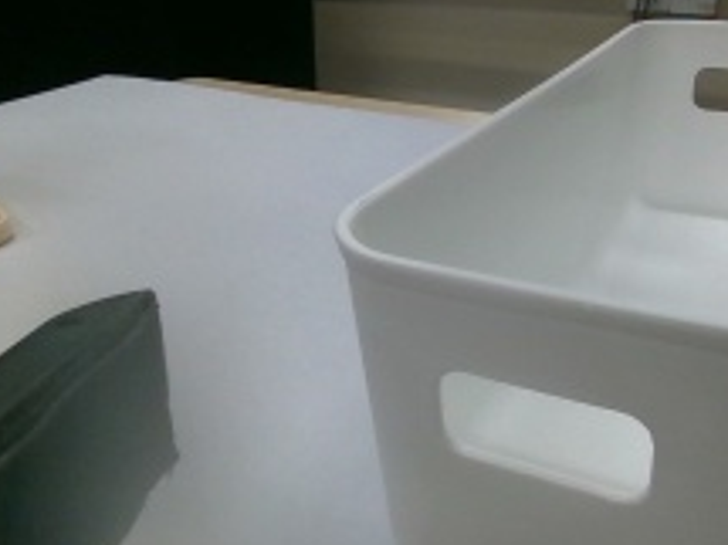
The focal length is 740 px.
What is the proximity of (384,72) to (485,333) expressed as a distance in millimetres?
1759

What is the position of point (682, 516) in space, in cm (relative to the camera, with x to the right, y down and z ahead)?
(5.7, 4.3, 12.5)

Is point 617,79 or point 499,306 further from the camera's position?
point 617,79

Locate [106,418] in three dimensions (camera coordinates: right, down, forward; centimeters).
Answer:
(-2.5, 1.4, 7.5)

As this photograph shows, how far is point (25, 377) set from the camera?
69mm

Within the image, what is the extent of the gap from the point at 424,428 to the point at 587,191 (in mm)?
180

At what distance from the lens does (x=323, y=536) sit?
0.204 meters

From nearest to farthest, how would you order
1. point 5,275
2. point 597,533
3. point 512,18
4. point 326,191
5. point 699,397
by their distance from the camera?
point 699,397
point 597,533
point 5,275
point 326,191
point 512,18

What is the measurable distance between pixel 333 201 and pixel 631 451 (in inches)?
9.39

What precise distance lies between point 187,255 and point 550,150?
19.4cm

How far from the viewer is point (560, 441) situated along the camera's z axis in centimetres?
22.6

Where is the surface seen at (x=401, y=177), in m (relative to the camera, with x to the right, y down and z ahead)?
(0.009, -0.021, 0.167)

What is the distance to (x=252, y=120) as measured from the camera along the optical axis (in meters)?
0.569

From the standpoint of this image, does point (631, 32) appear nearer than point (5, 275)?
Yes

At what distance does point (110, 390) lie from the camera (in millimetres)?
75

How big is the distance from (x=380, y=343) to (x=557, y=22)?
1.532 meters

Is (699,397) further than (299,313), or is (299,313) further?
(299,313)

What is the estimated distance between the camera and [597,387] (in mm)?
121

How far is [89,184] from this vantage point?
469 mm

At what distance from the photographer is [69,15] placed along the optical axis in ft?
5.305

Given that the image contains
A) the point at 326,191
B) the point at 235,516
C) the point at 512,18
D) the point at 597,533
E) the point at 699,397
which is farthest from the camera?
the point at 512,18

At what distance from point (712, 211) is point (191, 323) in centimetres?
25.1

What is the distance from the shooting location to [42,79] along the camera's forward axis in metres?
1.603
